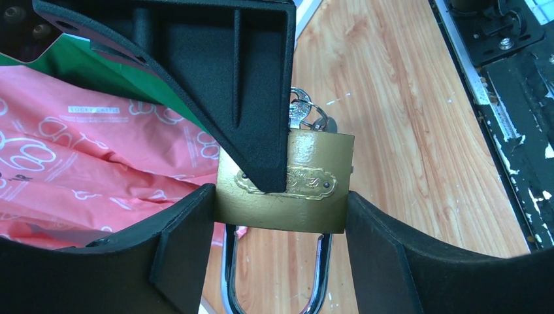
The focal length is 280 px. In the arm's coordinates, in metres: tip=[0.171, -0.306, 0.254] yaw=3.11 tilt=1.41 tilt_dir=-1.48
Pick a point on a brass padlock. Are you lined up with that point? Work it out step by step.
Brass padlock: at (306, 209)
Going straight down, the gripper lands at: (280, 194)
Offset right in the picture ≈ 0.015 m
Offset up in the picture ≈ -0.011 m
Picture right, in the arm's axes = (cos(yaw), sin(yaw)) = (cos(3.11), sin(3.11)) = (-1.000, 0.032)
Picture up, in the arm's axes = (-sin(yaw), cos(yaw)) = (-0.032, -1.000)
Move = offset right × picture right + offset up × picture up = 0.015 × (-1.000, 0.032) + (-0.011) × (-0.032, -1.000) = (-0.015, 0.011) m
Target = tip + move = (0.171, -0.306) + (-0.015, 0.011) = (0.156, -0.295) m
Distance to move = √((-0.015)² + 0.011²) = 0.019 m
Lined up (within 0.02 m)? 0.019 < 0.02, so yes
